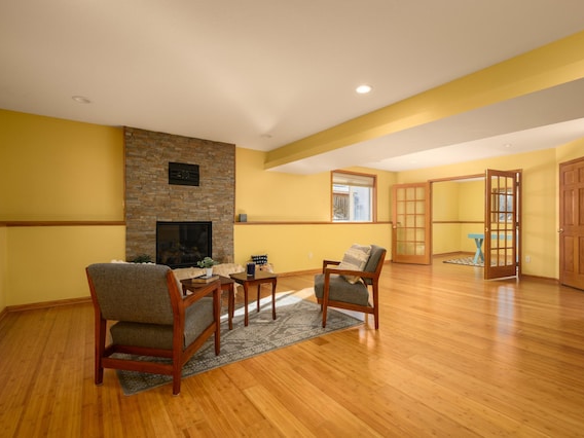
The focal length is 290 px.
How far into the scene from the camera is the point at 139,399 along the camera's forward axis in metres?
1.98

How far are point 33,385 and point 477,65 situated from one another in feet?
14.3

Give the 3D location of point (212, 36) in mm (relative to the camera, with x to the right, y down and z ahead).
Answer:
(-612, -1413, 2305)

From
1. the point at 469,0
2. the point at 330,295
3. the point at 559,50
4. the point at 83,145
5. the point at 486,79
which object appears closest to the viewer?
the point at 469,0

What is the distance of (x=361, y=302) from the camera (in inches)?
125

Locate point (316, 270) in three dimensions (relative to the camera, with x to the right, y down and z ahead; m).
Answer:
(0.54, 1.14, 6.47)

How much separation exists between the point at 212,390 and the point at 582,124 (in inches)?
230

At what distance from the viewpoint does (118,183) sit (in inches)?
185

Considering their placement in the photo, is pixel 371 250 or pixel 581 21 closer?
pixel 581 21

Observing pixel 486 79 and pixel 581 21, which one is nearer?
pixel 581 21

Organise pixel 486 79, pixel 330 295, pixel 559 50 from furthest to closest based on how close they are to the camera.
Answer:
pixel 330 295 → pixel 486 79 → pixel 559 50

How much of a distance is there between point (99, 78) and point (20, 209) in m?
2.37

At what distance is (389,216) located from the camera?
8.20 metres

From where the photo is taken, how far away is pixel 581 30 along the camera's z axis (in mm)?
2070

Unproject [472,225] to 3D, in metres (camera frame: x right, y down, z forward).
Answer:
(5.85, 0.22, 9.32)

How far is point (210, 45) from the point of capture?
7.95ft

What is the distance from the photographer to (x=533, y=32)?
2116 millimetres

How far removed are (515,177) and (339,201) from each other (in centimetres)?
375

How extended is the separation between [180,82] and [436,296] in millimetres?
4435

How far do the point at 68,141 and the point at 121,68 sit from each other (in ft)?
7.34

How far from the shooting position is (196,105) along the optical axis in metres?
3.70

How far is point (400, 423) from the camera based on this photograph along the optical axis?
5.57ft

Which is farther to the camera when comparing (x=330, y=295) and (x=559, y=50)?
(x=330, y=295)
